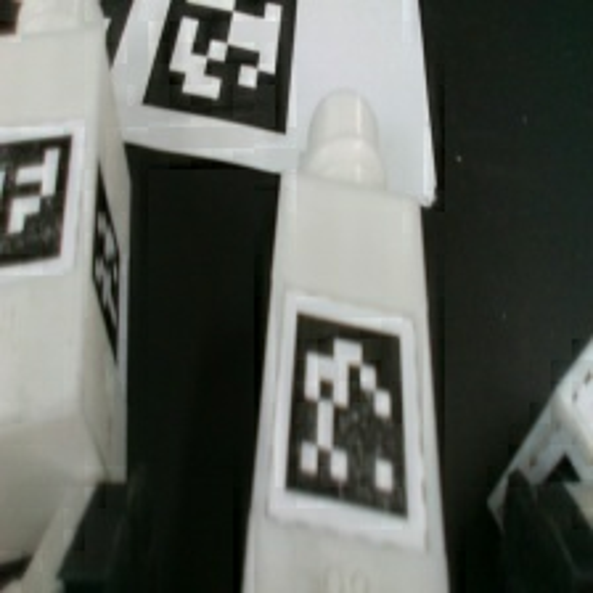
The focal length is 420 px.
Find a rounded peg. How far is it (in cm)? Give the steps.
Position in the image: (345, 128)
Edges: (311, 130), (376, 143)
Span in the image = sqrt((376 - 311)^2 + (143 - 130)^2) = 66 px
True span: about 1.6 cm
Depth = focal length * true span / span in the image = 420 * 1.6 / 66 = 10.2 cm
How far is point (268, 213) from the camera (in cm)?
12.6
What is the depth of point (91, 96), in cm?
9.5
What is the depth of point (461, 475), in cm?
10.2
